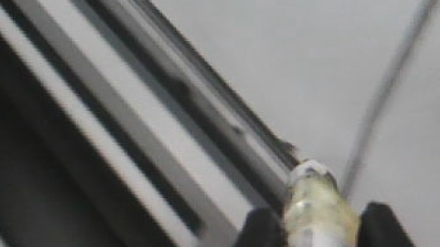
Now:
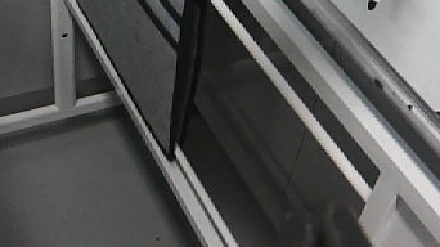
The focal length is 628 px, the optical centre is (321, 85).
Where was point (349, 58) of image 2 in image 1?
[141, 46]
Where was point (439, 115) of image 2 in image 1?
[290, 150]
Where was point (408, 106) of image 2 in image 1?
[236, 130]
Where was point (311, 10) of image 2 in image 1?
out of view
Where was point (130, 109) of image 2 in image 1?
out of view
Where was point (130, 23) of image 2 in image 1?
out of view
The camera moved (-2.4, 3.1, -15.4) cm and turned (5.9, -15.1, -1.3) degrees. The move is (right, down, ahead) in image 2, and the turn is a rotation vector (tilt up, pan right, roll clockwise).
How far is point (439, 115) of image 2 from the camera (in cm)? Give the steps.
In image 1: (290, 150)
Lens distortion: small
Without the rotation = (290, 150) rotated by (-5.9, 15.1, 1.3) degrees = (456, 220)
Parallax in y = 220 - 115 = 105 px
Pixels from centre = 220 - 85 = 135 px
Depth = (focal length * move down - pixels from centre * move ahead) / parallax = (628 * 3.1 - 135 * (-15.4)) / 105 = (1946.8 - (-2079)) / 105 = 4025.8 / 105 = 38.3 cm
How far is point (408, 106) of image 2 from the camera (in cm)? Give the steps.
In image 1: (236, 130)
Lens distortion: small
Without the rotation = (236, 130) rotated by (-5.9, 15.1, 1.3) degrees = (401, 196)
Parallax in y = 196 - 106 = 90 px
Pixels from centre = 196 - 85 = 111 px
Depth = (focal length * move down - pixels from centre * move ahead) / parallax = (628 * 3.1 - 111 * (-15.4)) / 90 = (1946.8 - (-1709.4)) / 90 = 3656.2 / 90 = 40.6 cm
